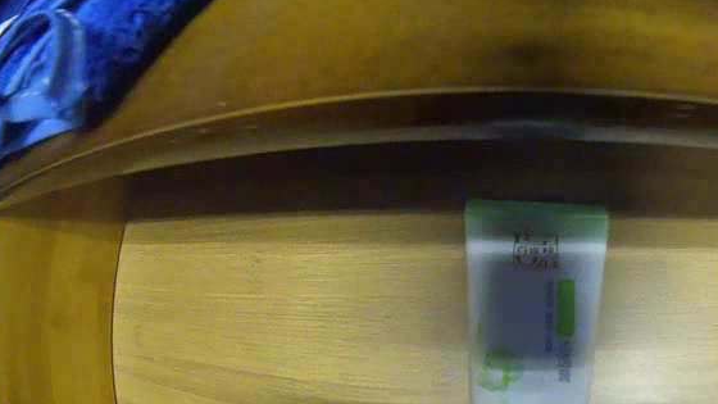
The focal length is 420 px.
Question: I'd like the distance from the camera to the surface at (616, 248). I need it in millimeters. A rough figure will do. Answer in a sentence.
Answer: It's 125 millimeters away.

Question: Determine the distance from the surface at (616, 248) to the drawer at (216, 353). I need it in millimeters. A rough figure will do. Tell me briefly.
Answer: About 184 millimeters apart.

Question: Which is the more faraway one, the surface at (444, 336) or the surface at (236, 308)? Tell me briefly.
Answer: Looks like the surface at (236, 308).

Question: does the surface at (384, 293) sit closer to the lens than the drawer at (216, 353) does
Answer: Yes.

Question: If you measured straight from the surface at (248, 311) to the surface at (317, 321) with a ruler, what would you get (millimeters)? A rough figure will do. Tell me briefly.
Answer: About 37 millimeters.

